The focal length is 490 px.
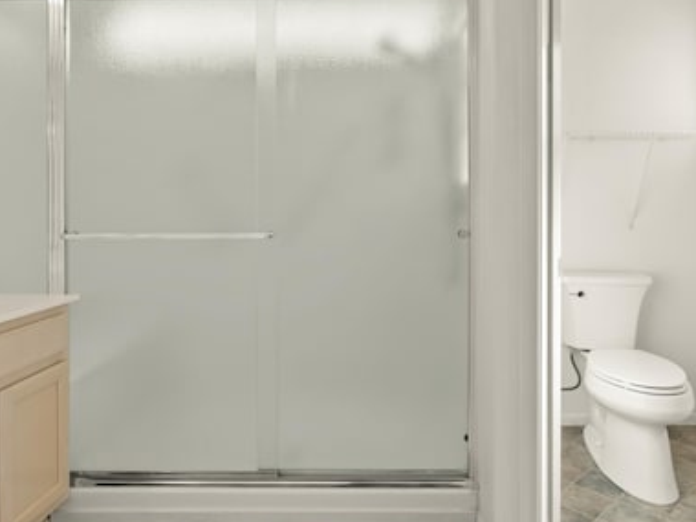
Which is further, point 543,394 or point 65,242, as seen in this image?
point 65,242

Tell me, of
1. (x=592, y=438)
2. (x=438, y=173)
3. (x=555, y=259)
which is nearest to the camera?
(x=555, y=259)

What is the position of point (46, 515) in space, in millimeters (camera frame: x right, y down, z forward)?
(-1008, 854, 1833)

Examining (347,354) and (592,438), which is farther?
(592,438)

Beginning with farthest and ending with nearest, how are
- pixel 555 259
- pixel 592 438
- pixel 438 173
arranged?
1. pixel 592 438
2. pixel 438 173
3. pixel 555 259

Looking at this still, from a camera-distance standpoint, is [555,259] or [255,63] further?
[255,63]

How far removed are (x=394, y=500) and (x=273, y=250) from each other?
3.41 feet

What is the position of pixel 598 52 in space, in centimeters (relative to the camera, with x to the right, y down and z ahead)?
(132, -110, 239)

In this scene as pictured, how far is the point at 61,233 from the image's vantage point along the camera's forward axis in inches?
77.3

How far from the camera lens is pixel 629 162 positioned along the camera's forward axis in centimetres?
241

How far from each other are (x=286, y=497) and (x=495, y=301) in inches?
43.0

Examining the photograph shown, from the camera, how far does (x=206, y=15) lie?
185 centimetres

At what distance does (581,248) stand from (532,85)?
4.76 feet

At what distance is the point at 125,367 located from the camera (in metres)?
2.01

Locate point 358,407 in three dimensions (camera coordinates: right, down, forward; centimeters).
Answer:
(5, 56, 194)

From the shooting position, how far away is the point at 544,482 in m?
1.41

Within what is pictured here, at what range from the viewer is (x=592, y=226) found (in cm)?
247

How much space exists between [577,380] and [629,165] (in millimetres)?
1156

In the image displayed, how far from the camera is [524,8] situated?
4.25ft

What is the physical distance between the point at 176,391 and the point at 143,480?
353mm

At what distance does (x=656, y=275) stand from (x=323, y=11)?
82.6 inches

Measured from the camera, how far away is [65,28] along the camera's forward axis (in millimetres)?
1894

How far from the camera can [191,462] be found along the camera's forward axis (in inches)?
79.1
